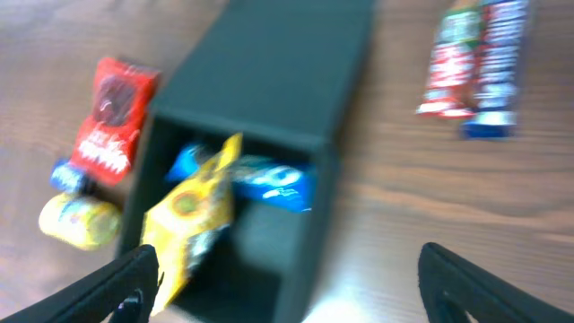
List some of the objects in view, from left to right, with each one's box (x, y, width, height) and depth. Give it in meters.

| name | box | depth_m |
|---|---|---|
| yellow bottle | [39, 193, 81, 57] | 0.369 |
| blue snack wrapper | [50, 159, 45, 35] | 0.439 |
| red snack packet | [70, 57, 89, 129] | 0.410 |
| dark green box | [117, 0, 255, 323] | 0.292 |
| yellow snack wrapper | [141, 134, 101, 181] | 0.264 |
| blue snack wrapper | [166, 144, 42, 38] | 0.326 |
| blue snack wrapper | [231, 156, 84, 57] | 0.285 |
| red snack bar | [417, 0, 65, 118] | 0.258 |
| dark blue snack bar | [461, 0, 70, 140] | 0.247 |

